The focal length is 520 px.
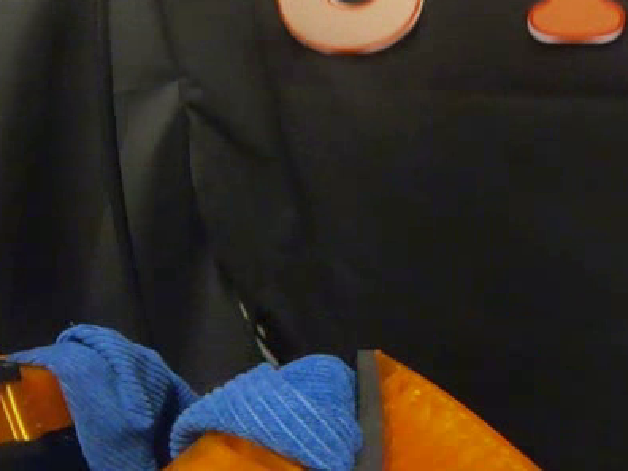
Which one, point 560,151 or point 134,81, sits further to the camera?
point 134,81

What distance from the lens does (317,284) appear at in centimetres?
85.8

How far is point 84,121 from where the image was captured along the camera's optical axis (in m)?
0.810

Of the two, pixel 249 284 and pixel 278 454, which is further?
pixel 249 284

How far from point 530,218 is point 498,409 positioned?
0.384m

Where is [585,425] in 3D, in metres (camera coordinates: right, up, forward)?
(0.412, -0.364, 0.670)

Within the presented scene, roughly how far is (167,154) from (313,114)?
0.297 m

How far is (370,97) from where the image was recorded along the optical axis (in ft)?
2.158

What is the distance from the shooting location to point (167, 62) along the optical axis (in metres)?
0.829

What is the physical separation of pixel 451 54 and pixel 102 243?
0.737 m

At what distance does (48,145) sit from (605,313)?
0.938m

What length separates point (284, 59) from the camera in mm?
716

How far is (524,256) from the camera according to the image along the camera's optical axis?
2.055 feet

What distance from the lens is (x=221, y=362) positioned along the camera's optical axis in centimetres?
94.9

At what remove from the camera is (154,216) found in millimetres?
876

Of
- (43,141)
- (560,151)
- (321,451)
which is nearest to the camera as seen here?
(321,451)

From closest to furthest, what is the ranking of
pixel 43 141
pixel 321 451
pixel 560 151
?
pixel 321 451, pixel 560 151, pixel 43 141

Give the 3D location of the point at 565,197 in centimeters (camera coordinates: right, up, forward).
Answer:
(30.4, 4.2, 56.2)

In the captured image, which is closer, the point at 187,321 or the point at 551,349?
the point at 551,349

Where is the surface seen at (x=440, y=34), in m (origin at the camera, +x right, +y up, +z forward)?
(0.157, 0.277, 0.564)

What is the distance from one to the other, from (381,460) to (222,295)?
33.81 inches

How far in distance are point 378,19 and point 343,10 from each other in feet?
0.183

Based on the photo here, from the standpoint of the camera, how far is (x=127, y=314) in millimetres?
964
